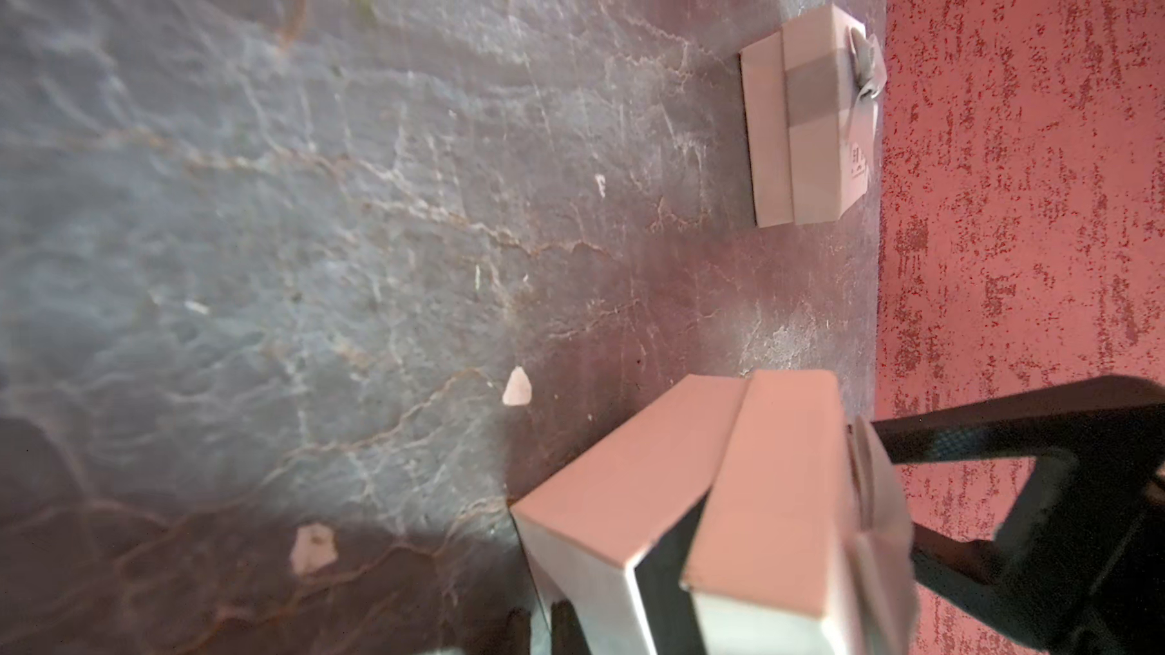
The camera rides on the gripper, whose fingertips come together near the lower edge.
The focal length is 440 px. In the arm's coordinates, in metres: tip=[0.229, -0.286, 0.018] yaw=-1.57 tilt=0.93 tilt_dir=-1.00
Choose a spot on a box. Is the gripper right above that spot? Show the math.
Box: pixel (608, 519)
Where the gripper would land: (542, 627)
Gap right in the picture: about 0.002 m
Gap up in the picture: about 0.025 m
Picture right, in the arm's axes = (cos(yaw), sin(yaw)) = (cos(-1.57), sin(-1.57)) = (0.001, -1.000)
Picture up, in the arm's axes = (-sin(yaw), cos(yaw)) = (1.000, 0.001)
Move = gap right * picture right + gap up * picture up = 0.002 * (0.001, -1.000) + 0.025 * (1.000, 0.001) = (0.025, -0.002) m
New position = tip + move = (0.229, -0.286) + (0.025, -0.002) = (0.254, -0.288) m
Distance to move = sqrt(0.025^2 + (-0.002)^2) = 0.025 m
Lined up (within 0.02 m)? 0.025 >= 0.02, so no
